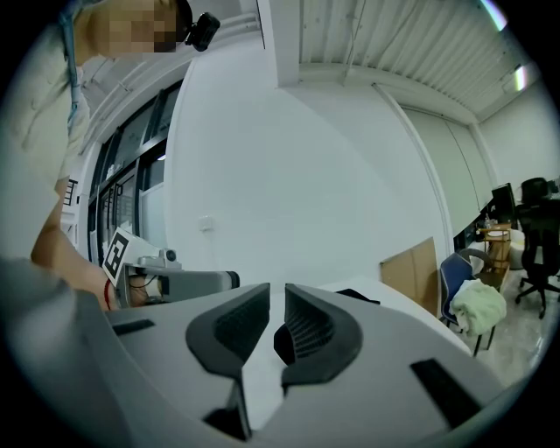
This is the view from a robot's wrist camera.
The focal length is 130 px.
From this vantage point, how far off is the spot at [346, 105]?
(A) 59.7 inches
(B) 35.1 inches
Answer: (B) 35.1 inches
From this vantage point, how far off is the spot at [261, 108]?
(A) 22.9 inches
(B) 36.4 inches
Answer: (B) 36.4 inches
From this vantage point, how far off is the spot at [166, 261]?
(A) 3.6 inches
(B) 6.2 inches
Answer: (B) 6.2 inches
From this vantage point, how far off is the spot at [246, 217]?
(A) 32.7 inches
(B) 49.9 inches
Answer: (A) 32.7 inches
